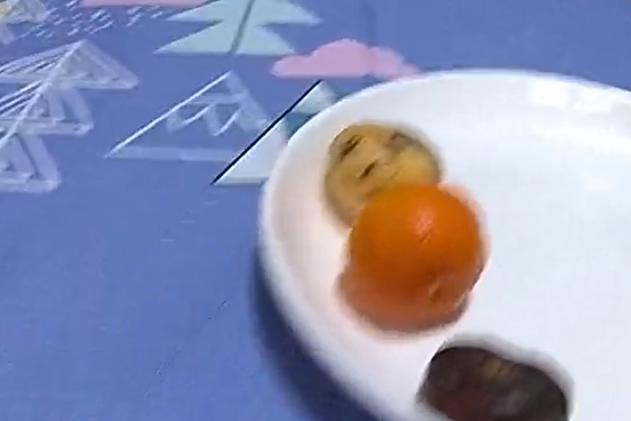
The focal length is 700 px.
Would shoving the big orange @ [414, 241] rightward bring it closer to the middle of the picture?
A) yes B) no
B

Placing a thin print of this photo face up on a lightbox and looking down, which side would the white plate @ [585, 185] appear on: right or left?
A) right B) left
A

